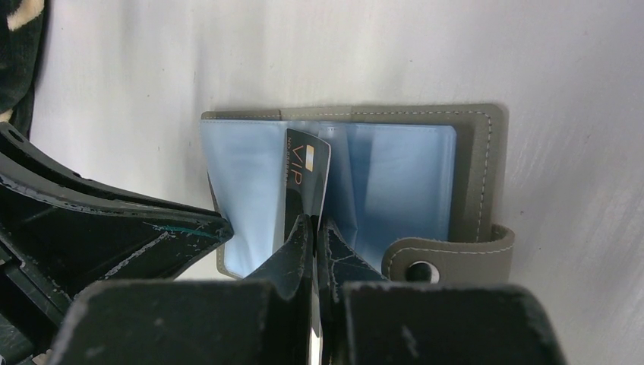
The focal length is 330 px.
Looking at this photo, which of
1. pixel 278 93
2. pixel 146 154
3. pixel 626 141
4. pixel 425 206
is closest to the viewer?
pixel 626 141

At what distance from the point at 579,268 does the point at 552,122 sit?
1.85 inches

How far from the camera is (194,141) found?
218 mm

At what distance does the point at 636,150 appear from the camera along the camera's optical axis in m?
0.091

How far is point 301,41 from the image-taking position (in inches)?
6.13

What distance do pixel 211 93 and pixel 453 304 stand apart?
0.198m

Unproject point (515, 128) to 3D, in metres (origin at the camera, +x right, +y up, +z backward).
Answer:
(0.065, 0.018, -0.108)

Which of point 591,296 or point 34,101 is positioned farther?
point 34,101

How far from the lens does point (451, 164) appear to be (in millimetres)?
121

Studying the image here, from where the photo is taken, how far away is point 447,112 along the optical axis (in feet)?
0.395

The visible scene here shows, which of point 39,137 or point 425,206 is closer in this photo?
point 425,206

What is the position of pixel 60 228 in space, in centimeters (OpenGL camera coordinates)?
(-11.3, -2.0, -14.2)

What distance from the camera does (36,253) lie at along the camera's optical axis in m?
0.135

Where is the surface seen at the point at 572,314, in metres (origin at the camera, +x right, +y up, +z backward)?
(0.082, -0.042, -0.105)

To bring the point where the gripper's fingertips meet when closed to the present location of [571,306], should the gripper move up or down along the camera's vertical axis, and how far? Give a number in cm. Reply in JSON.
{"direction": "down", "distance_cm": 2.3}

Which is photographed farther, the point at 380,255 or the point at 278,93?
the point at 278,93

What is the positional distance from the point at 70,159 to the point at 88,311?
424mm

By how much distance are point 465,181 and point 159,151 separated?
217 millimetres

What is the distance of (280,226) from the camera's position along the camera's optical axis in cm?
17.5

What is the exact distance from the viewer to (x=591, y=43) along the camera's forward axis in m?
0.094

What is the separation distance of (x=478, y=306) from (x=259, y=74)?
16.6 cm

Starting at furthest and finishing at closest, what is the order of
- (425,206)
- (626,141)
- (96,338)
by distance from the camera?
(425,206) > (626,141) > (96,338)

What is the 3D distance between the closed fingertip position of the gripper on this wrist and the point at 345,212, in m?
0.014

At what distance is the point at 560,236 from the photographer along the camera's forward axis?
10.5 cm

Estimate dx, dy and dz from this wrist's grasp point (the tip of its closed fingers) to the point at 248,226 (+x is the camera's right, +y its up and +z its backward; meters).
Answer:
(-0.040, -0.008, -0.042)

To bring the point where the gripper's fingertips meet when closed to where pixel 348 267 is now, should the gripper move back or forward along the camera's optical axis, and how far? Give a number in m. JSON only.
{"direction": "back", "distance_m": 0.063}

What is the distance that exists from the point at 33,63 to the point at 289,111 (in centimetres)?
38.7
